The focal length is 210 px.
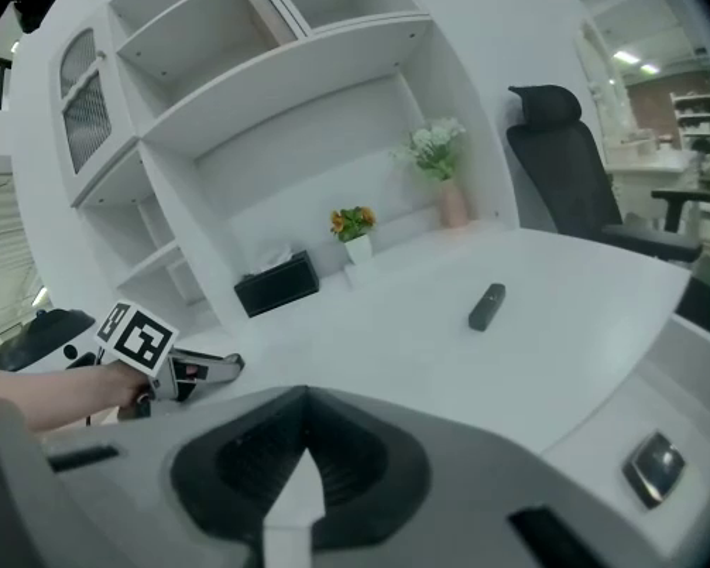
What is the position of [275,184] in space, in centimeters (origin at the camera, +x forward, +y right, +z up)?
(55.2, -22.0, 29.1)

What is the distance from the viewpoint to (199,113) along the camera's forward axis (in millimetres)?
309

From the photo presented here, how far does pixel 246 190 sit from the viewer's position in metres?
0.540

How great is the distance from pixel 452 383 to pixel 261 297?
1.525 feet

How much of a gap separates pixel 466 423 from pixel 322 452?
0.374 feet

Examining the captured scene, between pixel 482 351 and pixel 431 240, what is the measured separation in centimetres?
40.8

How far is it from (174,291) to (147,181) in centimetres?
36.7

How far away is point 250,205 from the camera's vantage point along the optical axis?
55.6cm

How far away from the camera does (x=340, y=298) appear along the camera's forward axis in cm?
43.5

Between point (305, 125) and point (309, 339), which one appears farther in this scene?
point (305, 125)

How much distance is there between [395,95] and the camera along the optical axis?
1.727 feet

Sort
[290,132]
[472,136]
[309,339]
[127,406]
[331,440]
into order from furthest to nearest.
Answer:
1. [290,132]
2. [472,136]
3. [309,339]
4. [127,406]
5. [331,440]

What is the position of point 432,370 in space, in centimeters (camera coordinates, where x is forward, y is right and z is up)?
(19.9, 7.7, -8.3)

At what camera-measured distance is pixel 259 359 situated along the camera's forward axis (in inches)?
12.27

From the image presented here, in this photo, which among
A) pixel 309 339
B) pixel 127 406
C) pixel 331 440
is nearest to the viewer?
pixel 331 440

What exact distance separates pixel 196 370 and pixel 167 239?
0.579 meters

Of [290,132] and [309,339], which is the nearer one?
[309,339]

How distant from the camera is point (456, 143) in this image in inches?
17.89

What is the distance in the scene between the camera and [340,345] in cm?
28.7

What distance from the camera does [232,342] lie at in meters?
0.402

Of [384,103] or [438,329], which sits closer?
[438,329]

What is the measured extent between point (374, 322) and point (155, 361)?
0.287 meters

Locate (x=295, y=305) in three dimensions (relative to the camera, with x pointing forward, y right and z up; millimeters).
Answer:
(485, -139, -52)
